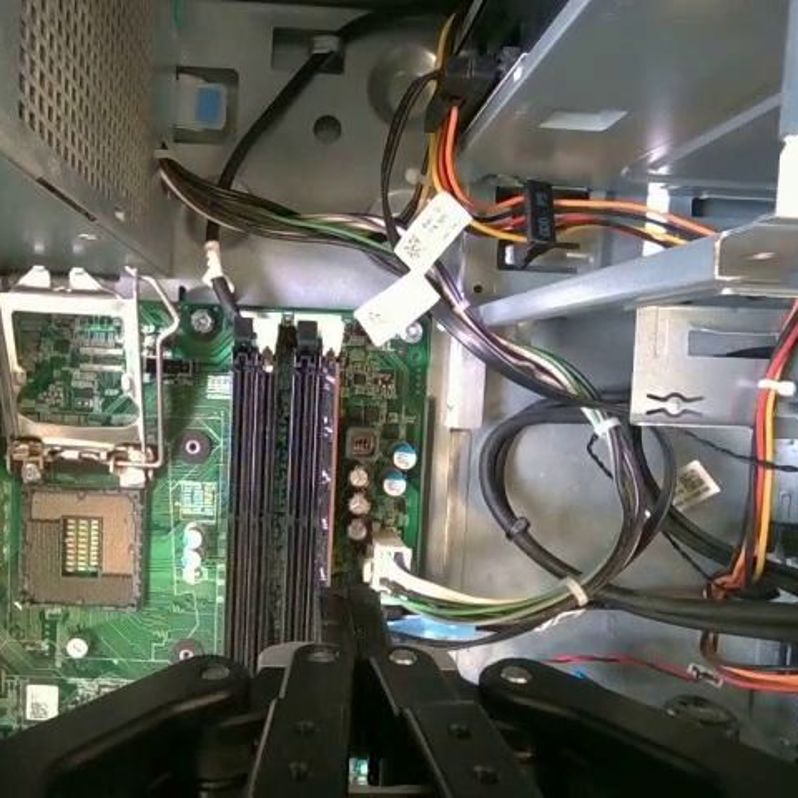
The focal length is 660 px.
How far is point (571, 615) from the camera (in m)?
0.250
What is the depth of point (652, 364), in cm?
18.9
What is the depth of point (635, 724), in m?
0.092
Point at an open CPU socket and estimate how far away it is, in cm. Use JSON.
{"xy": [82, 551], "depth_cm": 23.1}
